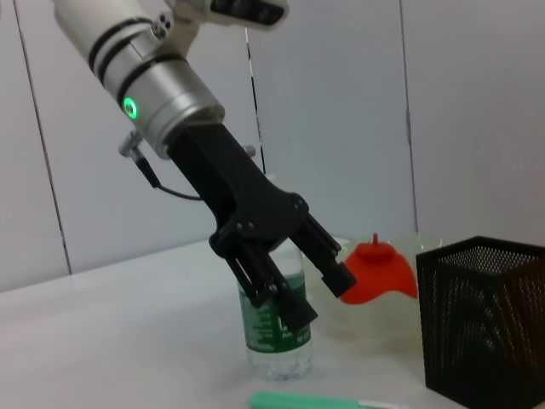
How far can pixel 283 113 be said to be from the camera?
0.966 m

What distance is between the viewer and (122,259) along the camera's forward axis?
3.089 feet

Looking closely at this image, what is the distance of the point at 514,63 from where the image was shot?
575mm

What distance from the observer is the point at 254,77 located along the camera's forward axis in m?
1.021

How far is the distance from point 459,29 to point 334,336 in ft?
1.281

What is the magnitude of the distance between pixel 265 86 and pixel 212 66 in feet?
0.348

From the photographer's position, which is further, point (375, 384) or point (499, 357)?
point (375, 384)

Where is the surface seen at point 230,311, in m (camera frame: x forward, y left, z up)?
(0.625, 0.058, -0.128)

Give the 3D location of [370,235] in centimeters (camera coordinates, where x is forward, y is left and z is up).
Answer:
(84.0, -15.1, -4.8)

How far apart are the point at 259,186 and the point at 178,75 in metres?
0.100

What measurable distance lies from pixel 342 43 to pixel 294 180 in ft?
0.942

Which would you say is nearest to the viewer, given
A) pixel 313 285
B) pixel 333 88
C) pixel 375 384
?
pixel 375 384

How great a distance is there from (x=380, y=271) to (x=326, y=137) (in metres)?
0.372

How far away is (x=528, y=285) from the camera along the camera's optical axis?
1.137 feet

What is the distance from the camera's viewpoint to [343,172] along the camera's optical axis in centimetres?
86.1

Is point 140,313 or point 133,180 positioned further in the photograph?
point 133,180

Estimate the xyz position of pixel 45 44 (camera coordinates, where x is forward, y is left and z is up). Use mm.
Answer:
(833, 372, 258)

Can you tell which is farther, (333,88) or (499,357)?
(333,88)

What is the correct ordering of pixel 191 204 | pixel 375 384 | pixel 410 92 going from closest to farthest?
pixel 375 384 < pixel 410 92 < pixel 191 204

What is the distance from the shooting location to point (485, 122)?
621 millimetres

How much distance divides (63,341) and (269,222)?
37.4 centimetres

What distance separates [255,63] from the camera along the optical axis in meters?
1.003

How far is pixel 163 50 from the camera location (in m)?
0.372
